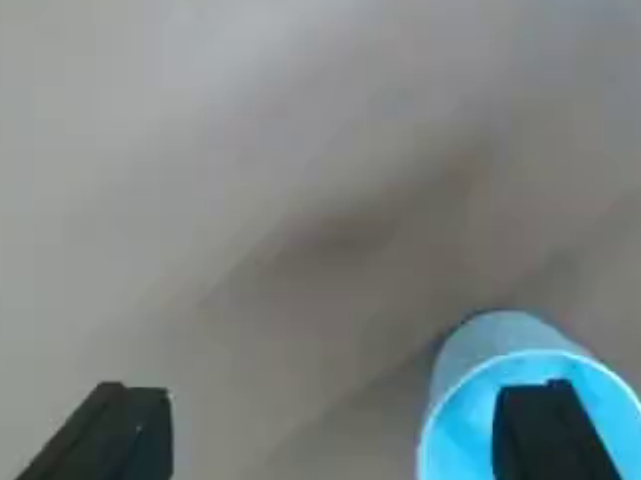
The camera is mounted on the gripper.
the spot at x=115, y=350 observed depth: 0.336 m
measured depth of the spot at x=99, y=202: 0.321 m
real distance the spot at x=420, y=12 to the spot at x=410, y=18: 0.005 m
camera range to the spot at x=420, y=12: 0.295 m
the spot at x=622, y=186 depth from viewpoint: 0.307 m
